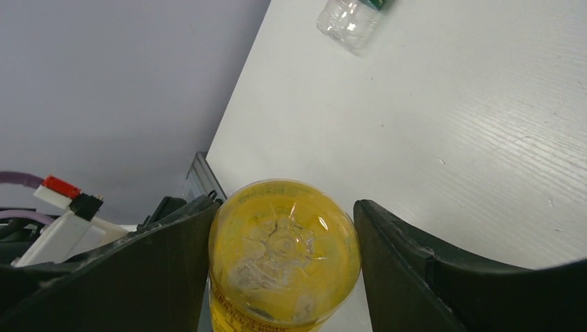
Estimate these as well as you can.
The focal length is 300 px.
pixel x=62, y=161 minus pixel x=57, y=88 depth ... 90 mm.
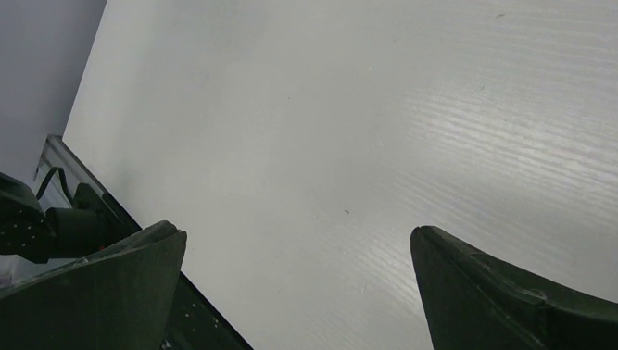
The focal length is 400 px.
pixel x=155, y=167 minus pixel x=346, y=337 depth ... 190 mm.
